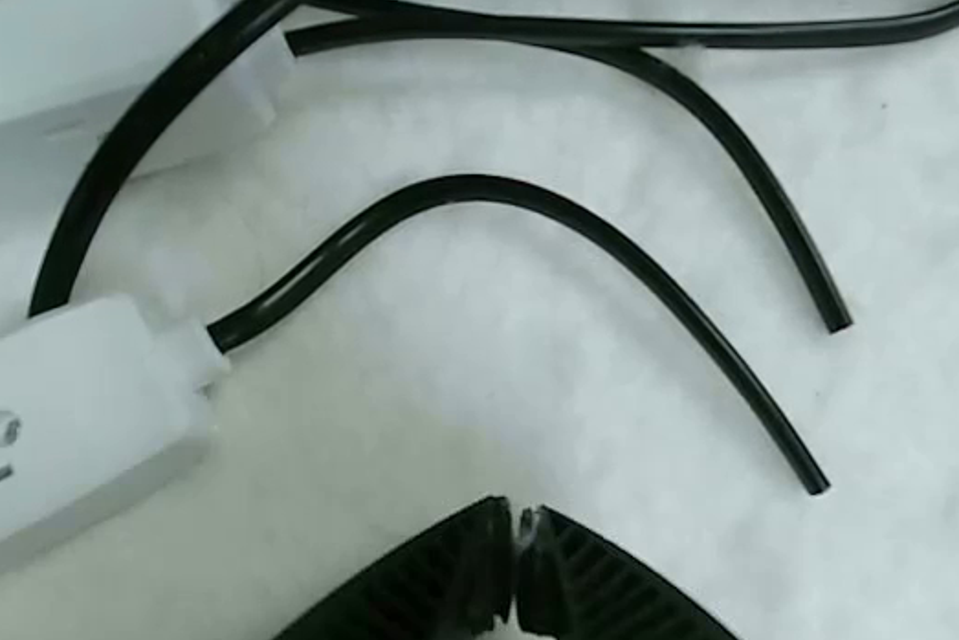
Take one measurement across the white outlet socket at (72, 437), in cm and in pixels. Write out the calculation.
Actual span ~ 3.2 cm
Endpoints: (15, 332), (113, 512)
Span in pixels = sqrt((113 - 15)**2 + (512 - 332)**2) = 205 px
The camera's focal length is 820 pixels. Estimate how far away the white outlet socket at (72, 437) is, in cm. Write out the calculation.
Distance = focal length * actual span / span in pixels = 820 * 3.2 / 205 = 12.8 cm
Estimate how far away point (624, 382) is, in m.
0.138
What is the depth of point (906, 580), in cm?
13.4
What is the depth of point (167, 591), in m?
0.138
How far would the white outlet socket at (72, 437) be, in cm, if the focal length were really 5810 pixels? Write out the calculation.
Distance = focal length * actual span / span in pixels = 5810 * 3.2 / 205 = 90.7 cm
